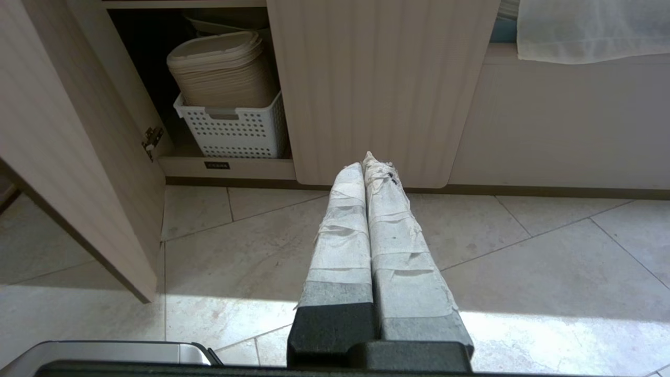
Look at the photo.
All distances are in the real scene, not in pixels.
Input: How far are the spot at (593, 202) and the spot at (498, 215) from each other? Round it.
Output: I get 11 in.
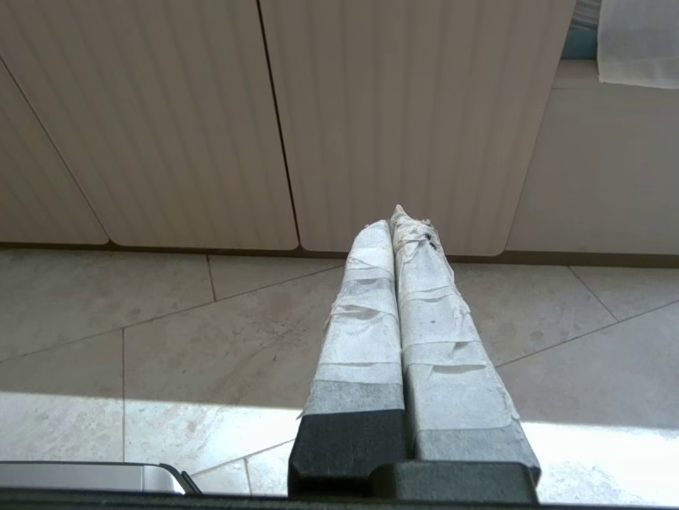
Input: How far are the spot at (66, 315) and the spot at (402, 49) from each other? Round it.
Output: I get 32 in.
